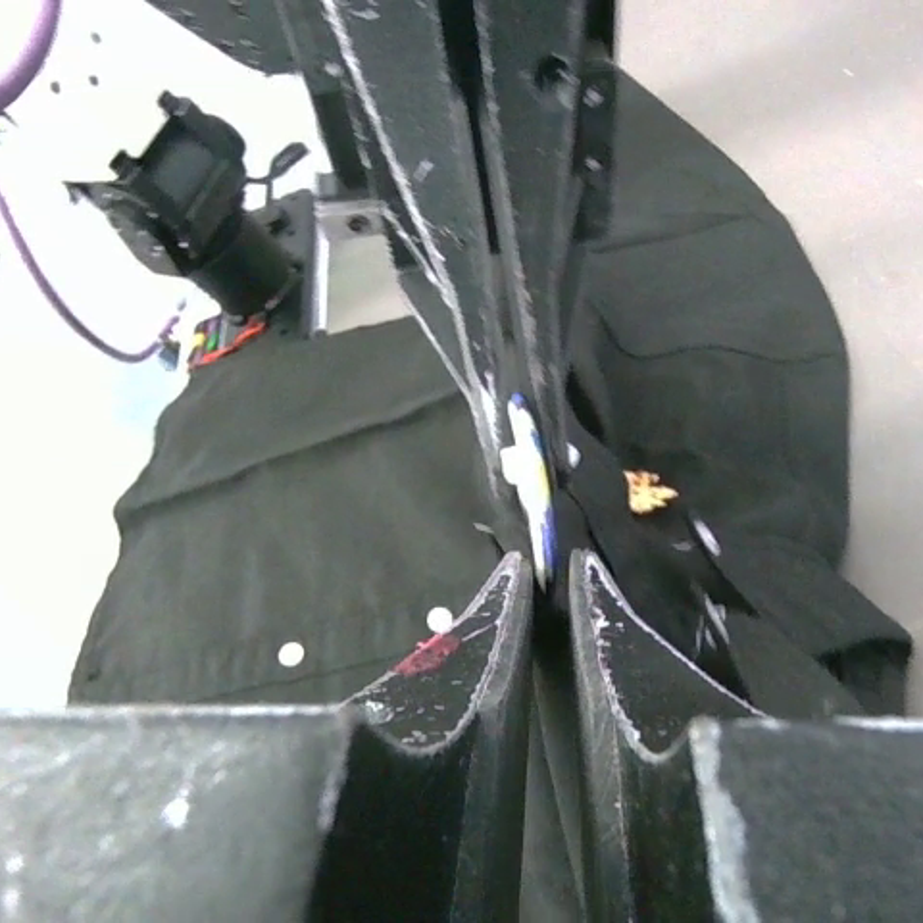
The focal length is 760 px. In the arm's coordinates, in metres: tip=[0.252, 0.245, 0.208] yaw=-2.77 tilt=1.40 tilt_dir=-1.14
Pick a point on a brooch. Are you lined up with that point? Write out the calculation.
Brooch: pixel (529, 468)
Going straight down, the gripper lands at: (712, 735)
Gap right in the picture ≈ -0.004 m
Gap up in the picture ≈ 0.022 m
Picture right, in the arm's axes = (cos(yaw), sin(yaw)) = (cos(-2.77), sin(-2.77)) = (-0.932, -0.363)
Picture up, in the arm's axes = (-sin(yaw), cos(yaw)) = (0.363, -0.932)
Move = gap right · picture right + gap up · picture up = -0.004 · (-0.932, -0.363) + 0.022 · (0.363, -0.932) = (0.012, -0.019) m
New position = tip + move = (0.252, 0.245) + (0.012, -0.019) = (0.264, 0.226) m
Length of the move = √(0.012² + (-0.019)²) = 0.022 m
Lined up (within 0.02 m)? 0.022 ≥ 0.02, so no
